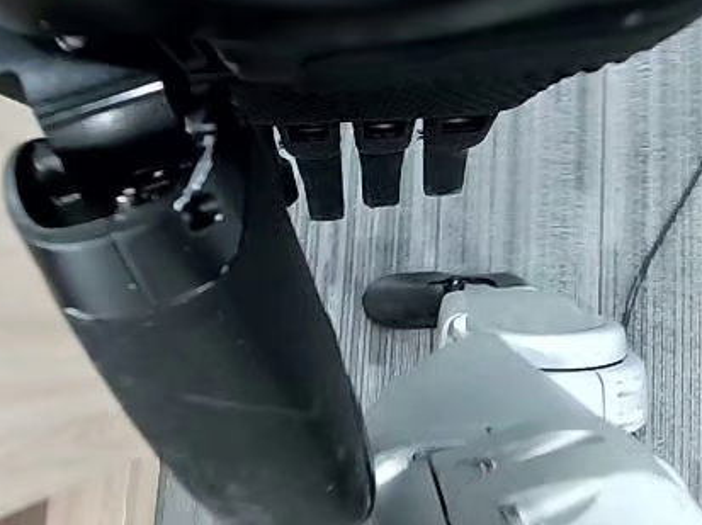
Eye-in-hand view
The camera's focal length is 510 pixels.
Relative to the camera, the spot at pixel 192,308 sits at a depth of 0.067 metres.
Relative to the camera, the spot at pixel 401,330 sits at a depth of 0.636 metres.
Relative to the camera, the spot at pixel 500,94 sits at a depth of 0.066 metres.
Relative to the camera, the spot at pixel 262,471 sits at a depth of 0.085 metres.
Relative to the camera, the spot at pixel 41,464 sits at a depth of 0.462 metres.
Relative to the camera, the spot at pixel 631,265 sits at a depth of 0.595 metres.
